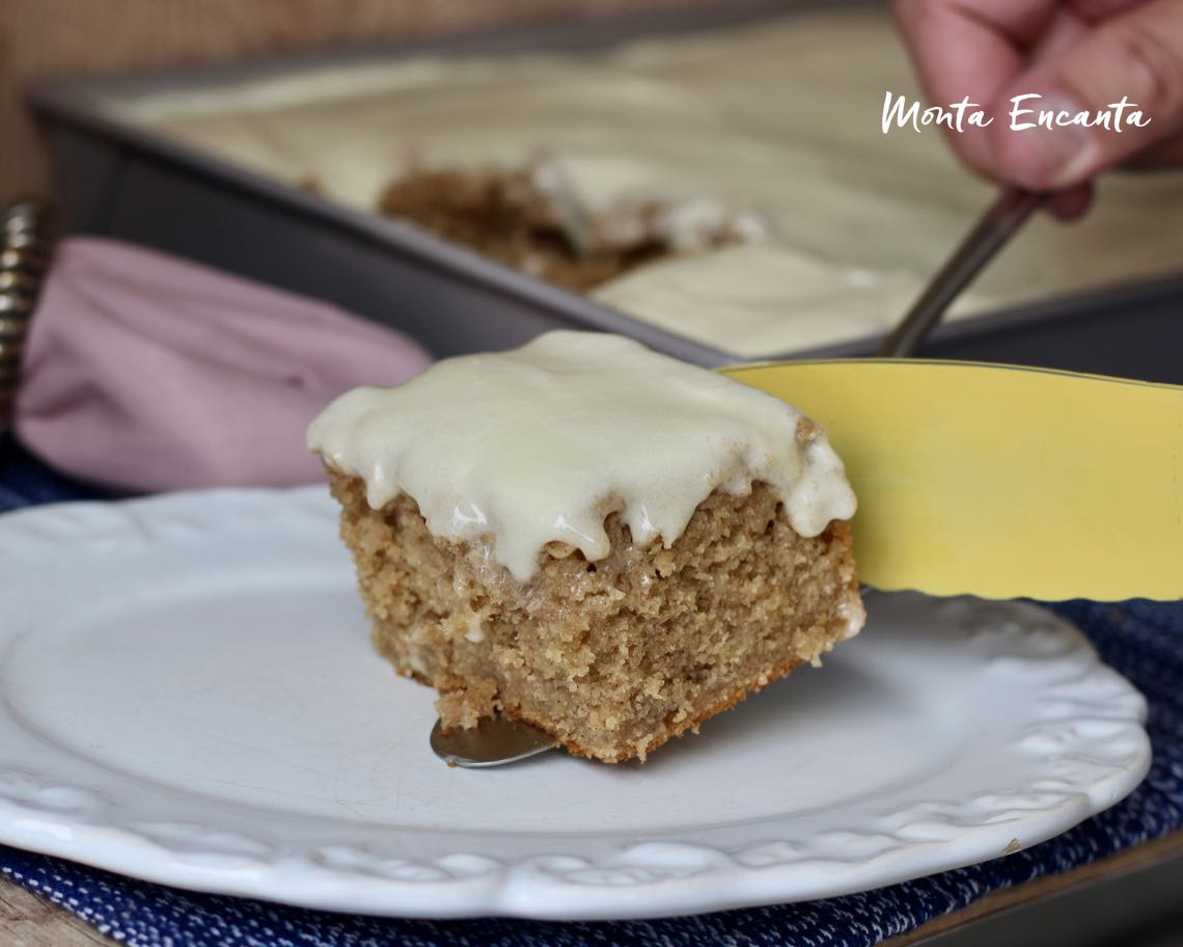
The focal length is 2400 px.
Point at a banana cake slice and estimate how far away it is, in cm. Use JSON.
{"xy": [593, 535], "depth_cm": 35.6}
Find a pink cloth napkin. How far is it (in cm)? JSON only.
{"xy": [185, 373], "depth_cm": 49.4}
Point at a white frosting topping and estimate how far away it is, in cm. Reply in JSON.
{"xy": [573, 445], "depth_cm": 36.5}
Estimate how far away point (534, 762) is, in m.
0.377
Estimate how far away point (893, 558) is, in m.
0.406
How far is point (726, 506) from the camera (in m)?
0.374
